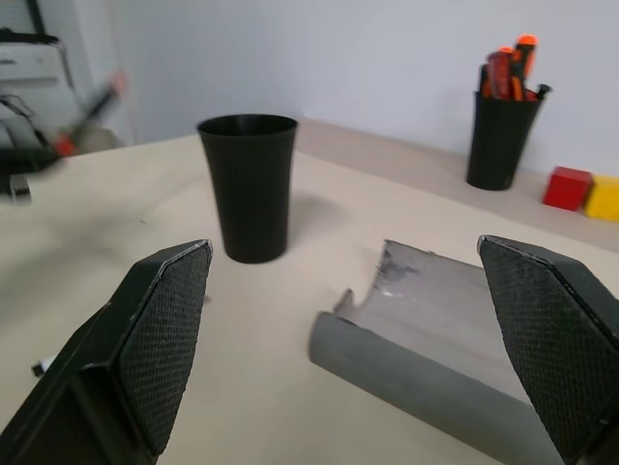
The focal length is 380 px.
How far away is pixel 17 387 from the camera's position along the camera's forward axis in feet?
0.69

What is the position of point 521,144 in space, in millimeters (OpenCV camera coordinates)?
(272, -105, 471)

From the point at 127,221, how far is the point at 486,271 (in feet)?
1.21

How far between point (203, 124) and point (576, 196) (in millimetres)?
426

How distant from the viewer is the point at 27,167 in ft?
0.80

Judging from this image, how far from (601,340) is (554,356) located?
1.2 centimetres

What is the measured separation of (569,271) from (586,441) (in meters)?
0.03

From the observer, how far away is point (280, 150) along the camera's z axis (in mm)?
284

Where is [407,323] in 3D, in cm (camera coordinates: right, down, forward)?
(7.1, 6.4, 26.1)

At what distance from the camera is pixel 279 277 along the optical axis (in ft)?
1.02

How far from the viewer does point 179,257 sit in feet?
0.27

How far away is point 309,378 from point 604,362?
0.18m

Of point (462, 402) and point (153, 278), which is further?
point (462, 402)

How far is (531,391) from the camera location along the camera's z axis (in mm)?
78

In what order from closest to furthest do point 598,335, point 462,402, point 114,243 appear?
point 598,335
point 462,402
point 114,243

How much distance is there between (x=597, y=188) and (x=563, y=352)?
463mm

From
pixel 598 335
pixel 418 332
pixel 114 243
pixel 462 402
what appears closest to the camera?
pixel 598 335

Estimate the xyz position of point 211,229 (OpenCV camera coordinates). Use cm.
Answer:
(-9.2, -0.1, 38.0)

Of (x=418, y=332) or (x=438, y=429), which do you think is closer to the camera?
(x=438, y=429)

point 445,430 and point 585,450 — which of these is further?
point 445,430

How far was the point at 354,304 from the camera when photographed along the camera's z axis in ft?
0.91

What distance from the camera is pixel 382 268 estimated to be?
1.006ft

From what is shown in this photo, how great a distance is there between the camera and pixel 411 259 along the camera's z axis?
0.31 m
